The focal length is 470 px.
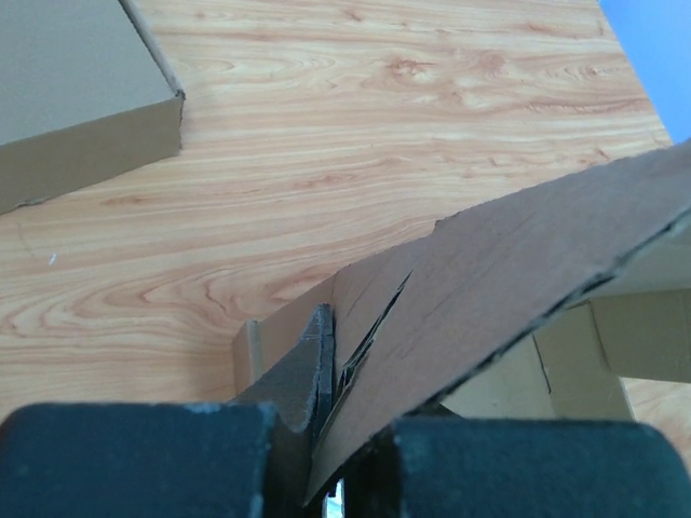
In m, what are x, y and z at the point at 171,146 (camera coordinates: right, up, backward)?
(-0.121, 0.078, -0.323)

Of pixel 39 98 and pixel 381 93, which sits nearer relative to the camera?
pixel 39 98

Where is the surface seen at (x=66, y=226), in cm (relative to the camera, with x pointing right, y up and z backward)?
(-17.7, 2.1, -29.2)

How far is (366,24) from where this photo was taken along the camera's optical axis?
1.500 ft

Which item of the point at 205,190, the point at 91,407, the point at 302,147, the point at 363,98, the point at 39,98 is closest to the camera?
the point at 91,407

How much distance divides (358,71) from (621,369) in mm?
330

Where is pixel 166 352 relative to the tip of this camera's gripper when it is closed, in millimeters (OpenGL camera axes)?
(-108, -39, -138)

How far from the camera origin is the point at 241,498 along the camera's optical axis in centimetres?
2.9

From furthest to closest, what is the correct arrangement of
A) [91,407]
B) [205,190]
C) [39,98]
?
[205,190] > [39,98] > [91,407]

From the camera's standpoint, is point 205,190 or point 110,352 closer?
point 110,352

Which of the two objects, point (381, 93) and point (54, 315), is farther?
point (381, 93)

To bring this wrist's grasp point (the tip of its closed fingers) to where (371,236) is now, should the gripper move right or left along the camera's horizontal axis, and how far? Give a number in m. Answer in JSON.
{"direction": "right", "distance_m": 0.024}

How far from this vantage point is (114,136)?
0.918 ft

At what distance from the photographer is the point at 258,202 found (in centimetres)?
34.8

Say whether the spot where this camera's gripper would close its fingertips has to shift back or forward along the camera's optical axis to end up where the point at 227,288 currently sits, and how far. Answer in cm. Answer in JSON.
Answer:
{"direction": "forward", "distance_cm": 16.6}

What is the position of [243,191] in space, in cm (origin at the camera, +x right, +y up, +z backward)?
(-7.6, 5.0, -34.6)

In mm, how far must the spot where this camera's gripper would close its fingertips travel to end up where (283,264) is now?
193

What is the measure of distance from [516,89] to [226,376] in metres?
0.424

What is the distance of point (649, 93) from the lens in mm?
642

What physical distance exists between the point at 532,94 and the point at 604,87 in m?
0.127

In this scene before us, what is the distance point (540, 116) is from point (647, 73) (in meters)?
0.272

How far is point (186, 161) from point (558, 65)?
1.490ft

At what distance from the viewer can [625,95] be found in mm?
582

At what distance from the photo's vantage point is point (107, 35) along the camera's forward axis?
0.917ft

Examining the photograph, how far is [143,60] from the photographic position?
0.927ft

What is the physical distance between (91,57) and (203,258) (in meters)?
0.137

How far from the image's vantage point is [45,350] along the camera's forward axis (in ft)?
0.868
